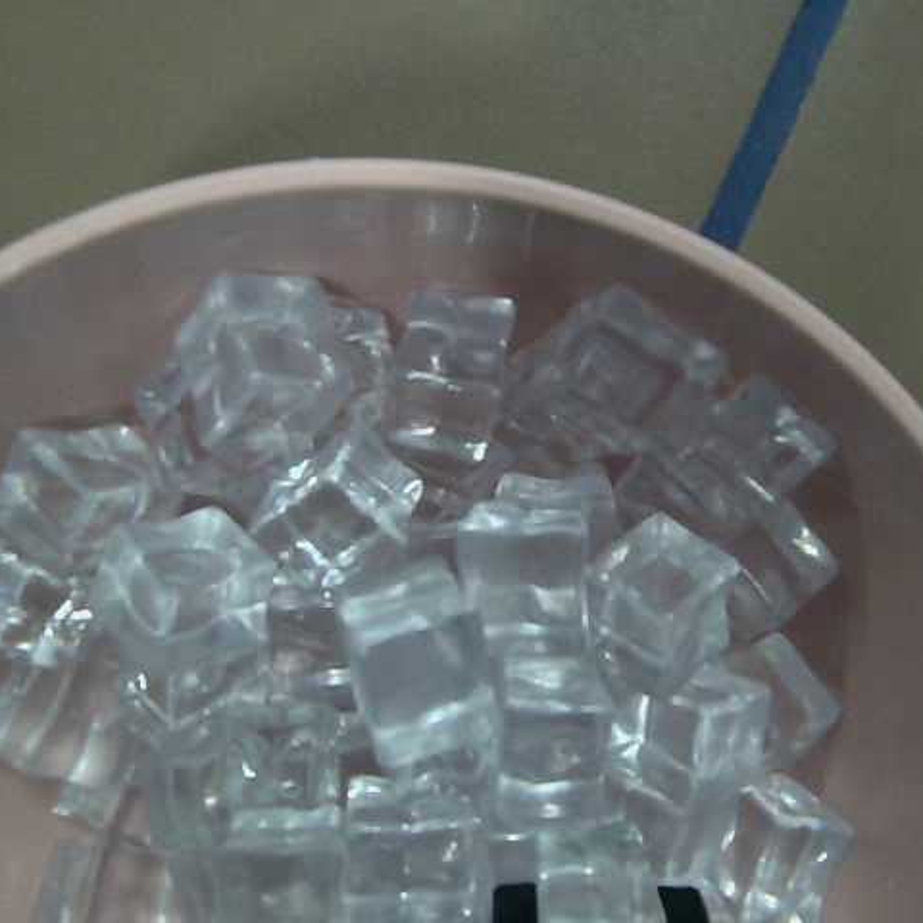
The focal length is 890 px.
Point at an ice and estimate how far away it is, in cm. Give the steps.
Position in the image: (68, 485)
Edge pixels: (33, 430), (105, 539)
Apparent size = √((105 - 33)² + (539 - 430)²) = 131 px
Real size ≈ 2.3 cm
Depth = focal length × real size / apparent size = 890 × 2.3 / 131 = 15.6 cm
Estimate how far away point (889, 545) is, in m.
0.150
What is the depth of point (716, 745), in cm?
16.2
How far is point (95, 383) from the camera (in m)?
0.158
